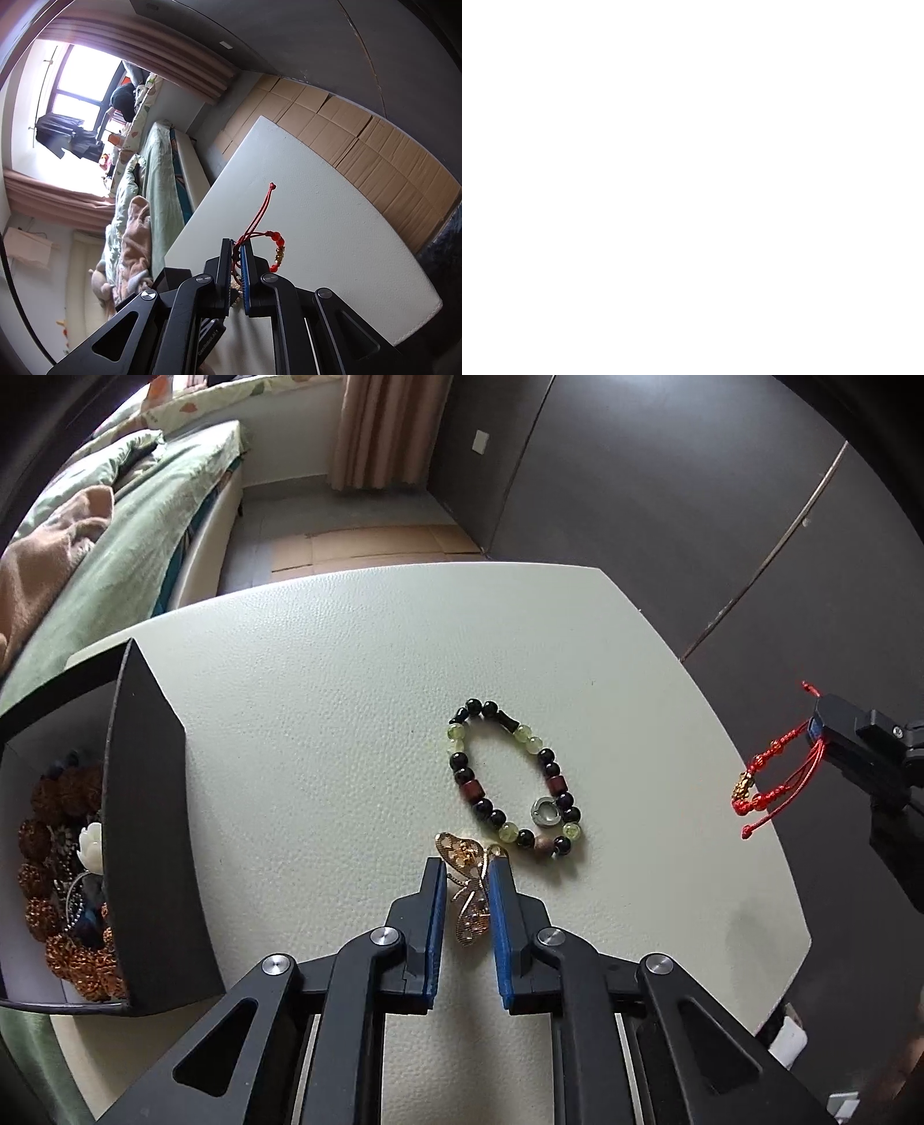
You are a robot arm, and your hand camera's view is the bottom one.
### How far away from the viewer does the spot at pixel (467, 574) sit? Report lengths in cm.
21.3 cm

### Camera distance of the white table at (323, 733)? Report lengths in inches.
5.5 in

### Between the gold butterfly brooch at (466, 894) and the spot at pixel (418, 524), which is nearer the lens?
The gold butterfly brooch at (466, 894)

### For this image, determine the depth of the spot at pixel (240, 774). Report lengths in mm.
123 mm

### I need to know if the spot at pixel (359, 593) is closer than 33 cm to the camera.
Yes

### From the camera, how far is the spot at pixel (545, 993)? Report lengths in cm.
6.5 cm

